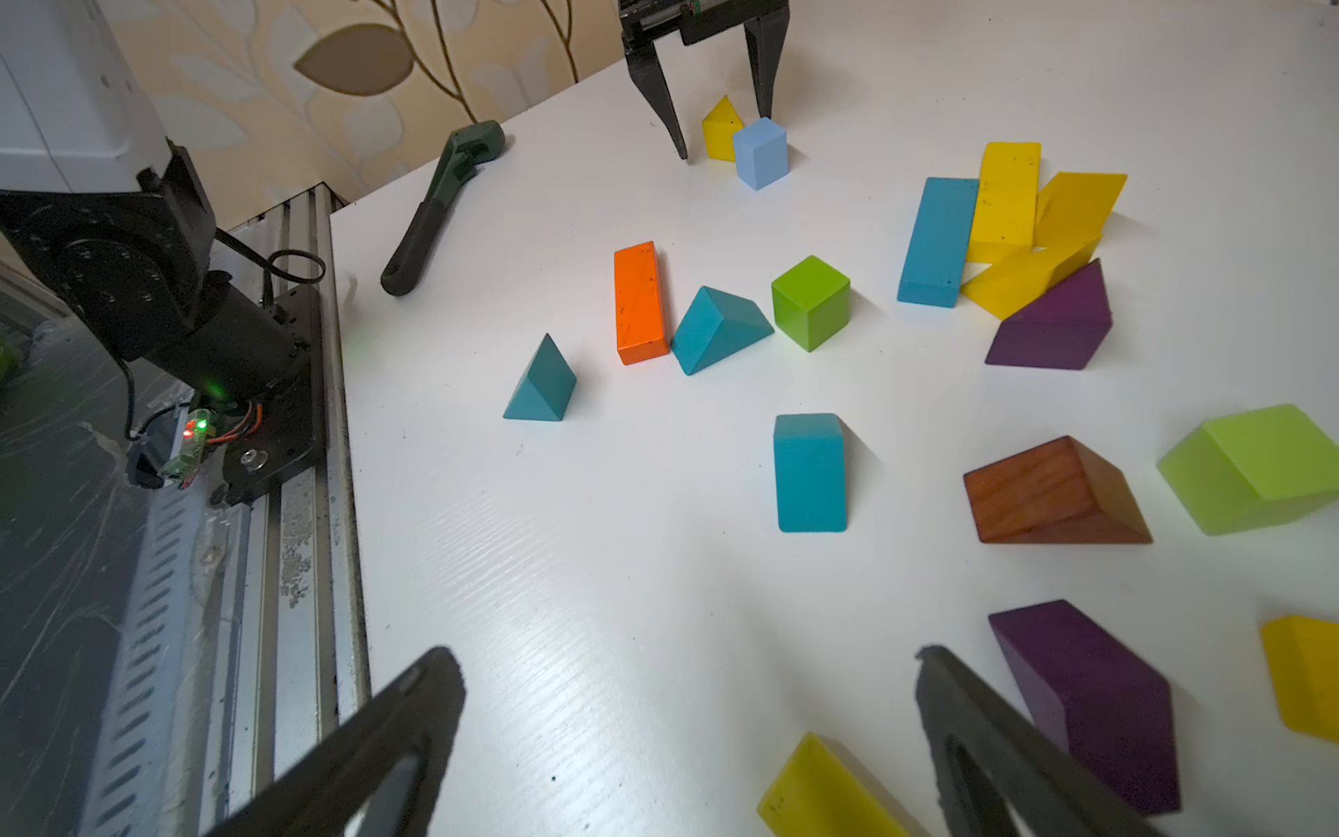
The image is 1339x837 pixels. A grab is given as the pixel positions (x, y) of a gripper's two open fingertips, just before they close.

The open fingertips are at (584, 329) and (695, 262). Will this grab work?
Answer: Yes

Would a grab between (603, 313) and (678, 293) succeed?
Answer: Yes

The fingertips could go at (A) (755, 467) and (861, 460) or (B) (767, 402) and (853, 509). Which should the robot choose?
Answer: A

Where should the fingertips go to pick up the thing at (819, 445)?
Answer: [[752, 467], [868, 465]]

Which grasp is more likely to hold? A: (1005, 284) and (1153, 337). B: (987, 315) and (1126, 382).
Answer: B

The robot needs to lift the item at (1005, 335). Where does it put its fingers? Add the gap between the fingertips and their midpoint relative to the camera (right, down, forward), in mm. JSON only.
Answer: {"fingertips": [[1011, 310], [1112, 377]], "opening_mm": 51, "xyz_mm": [179, -30, 222]}

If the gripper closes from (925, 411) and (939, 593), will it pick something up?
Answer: No

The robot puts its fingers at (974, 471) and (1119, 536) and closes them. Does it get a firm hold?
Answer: No

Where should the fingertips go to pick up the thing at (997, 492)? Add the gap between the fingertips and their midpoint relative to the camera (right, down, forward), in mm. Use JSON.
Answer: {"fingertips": [[1032, 439], [1083, 572]], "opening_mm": 52, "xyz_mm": [148, 34, 186]}

